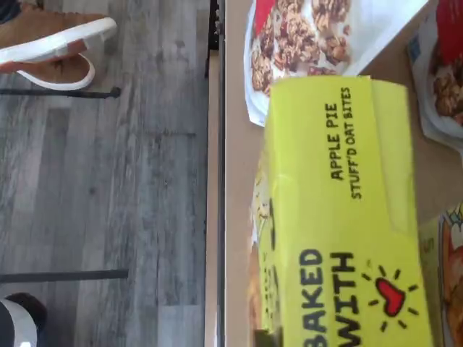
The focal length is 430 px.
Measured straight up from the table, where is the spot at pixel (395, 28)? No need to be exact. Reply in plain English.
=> Measured up from the table, the spot at pixel (395, 28) is at 14 cm.
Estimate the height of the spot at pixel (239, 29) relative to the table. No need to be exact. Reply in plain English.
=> Relative to the table, the height of the spot at pixel (239, 29) is 0 cm.
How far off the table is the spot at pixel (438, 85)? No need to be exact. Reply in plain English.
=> Relative to the table, the height of the spot at pixel (438, 85) is 4 cm.
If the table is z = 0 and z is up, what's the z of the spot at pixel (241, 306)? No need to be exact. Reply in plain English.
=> Relative to the table, the height of the spot at pixel (241, 306) is 0 cm.
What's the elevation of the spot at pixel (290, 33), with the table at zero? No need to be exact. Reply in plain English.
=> Relative to the table, the height of the spot at pixel (290, 33) is 9 cm.
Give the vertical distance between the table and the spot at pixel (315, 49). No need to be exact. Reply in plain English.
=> Relative to the table, the height of the spot at pixel (315, 49) is 10 cm.
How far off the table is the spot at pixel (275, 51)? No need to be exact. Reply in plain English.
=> Measured up from the table, the spot at pixel (275, 51) is at 7 cm.
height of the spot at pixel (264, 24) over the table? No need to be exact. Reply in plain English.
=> The spot at pixel (264, 24) is 6 cm above the table.
